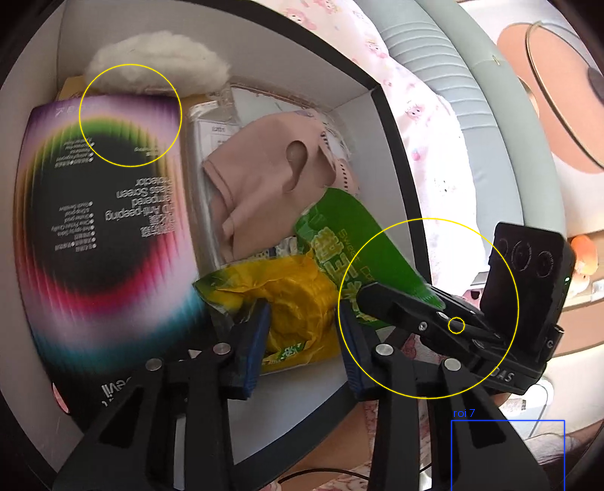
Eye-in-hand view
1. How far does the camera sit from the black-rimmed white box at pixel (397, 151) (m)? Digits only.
0.217
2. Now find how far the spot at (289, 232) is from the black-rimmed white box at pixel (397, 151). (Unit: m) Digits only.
0.149
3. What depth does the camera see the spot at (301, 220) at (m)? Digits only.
0.181
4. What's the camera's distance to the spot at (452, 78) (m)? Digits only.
0.546
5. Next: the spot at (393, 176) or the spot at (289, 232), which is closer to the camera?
spot at (289, 232)
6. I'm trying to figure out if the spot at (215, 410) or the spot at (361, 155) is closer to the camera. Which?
spot at (215, 410)
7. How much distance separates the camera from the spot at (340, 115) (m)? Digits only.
0.252
